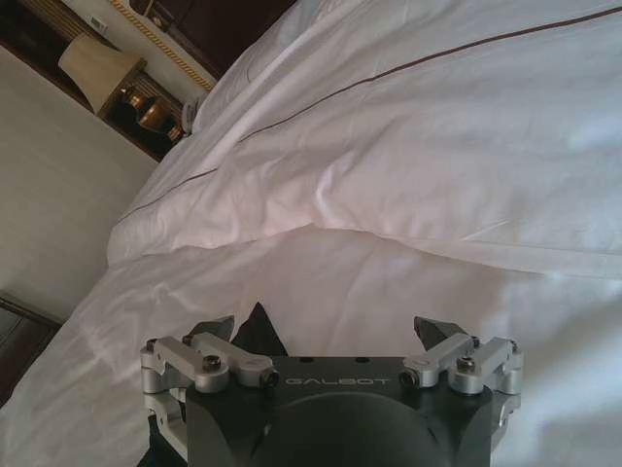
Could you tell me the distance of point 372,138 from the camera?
1.131ft

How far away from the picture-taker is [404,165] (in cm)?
30.4

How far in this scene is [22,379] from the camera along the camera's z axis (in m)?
1.24

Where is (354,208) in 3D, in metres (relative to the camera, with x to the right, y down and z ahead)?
(0.043, -0.026, 0.348)

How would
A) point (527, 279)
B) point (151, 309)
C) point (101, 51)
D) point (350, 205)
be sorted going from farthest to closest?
point (101, 51), point (151, 309), point (350, 205), point (527, 279)

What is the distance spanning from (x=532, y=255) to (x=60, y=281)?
3542 millimetres

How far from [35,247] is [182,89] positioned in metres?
1.79

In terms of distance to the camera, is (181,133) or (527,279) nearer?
(527,279)

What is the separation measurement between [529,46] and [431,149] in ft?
0.33

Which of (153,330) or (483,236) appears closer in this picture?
(483,236)

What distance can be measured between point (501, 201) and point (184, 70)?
230.4 centimetres

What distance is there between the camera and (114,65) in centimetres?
207.2

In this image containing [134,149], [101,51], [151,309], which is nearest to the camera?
[151,309]

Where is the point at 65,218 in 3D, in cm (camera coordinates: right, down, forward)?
(-197.8, -15.4, 309.5)

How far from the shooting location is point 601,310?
0.20 meters

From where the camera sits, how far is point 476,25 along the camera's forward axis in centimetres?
32.1

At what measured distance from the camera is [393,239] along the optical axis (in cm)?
35.2

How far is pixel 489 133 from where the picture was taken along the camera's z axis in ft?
0.86

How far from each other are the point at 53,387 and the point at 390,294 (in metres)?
0.94

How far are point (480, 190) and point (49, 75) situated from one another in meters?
3.73

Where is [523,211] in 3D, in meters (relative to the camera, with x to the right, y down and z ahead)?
(0.135, -0.016, 0.235)

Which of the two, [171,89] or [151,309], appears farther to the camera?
[171,89]

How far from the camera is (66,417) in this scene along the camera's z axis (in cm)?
70.5
